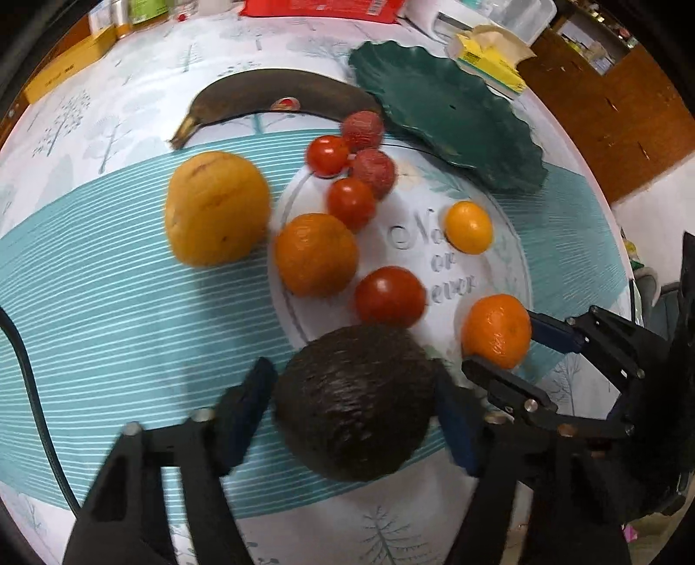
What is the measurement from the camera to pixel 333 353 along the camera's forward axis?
8.9 cm

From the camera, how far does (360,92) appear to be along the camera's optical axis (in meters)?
0.156

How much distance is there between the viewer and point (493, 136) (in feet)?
0.741

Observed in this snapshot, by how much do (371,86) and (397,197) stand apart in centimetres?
10.9

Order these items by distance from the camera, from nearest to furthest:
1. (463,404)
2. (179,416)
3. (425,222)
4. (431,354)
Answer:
1. (463,404)
2. (179,416)
3. (431,354)
4. (425,222)

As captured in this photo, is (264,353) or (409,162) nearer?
(264,353)

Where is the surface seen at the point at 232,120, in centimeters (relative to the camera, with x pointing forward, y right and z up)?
(15.4, -8.4, 12.9)

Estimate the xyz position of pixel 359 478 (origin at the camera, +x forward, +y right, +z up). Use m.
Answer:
(0.082, 0.005, -0.068)

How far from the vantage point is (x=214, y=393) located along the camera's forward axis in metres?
0.113

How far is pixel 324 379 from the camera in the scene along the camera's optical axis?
0.272ft

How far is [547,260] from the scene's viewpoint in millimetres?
205

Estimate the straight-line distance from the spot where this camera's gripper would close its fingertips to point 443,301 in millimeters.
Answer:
73

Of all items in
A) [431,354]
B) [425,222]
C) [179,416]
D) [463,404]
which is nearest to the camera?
[463,404]

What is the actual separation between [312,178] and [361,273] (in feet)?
0.224

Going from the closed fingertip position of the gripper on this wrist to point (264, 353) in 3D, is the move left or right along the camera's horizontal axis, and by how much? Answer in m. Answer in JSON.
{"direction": "left", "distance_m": 0.040}

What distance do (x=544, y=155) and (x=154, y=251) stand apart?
47.8 cm

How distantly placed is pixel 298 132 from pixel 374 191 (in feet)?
0.256

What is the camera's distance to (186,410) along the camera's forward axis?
0.348 ft

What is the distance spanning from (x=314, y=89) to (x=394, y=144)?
0.250ft

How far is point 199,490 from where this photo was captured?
0.147 ft

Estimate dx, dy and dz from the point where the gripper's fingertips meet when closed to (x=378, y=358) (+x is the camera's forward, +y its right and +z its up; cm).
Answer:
(-4.3, 1.1, 1.3)

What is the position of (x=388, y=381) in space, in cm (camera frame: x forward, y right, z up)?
(8.4, 1.4, -2.9)

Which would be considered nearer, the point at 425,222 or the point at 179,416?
the point at 179,416

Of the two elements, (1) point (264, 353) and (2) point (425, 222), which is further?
(2) point (425, 222)

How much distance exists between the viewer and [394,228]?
162 millimetres

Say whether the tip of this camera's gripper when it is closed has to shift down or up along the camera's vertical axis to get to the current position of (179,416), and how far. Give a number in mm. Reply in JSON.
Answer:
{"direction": "down", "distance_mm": 26}

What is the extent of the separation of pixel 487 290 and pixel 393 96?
19.4 centimetres
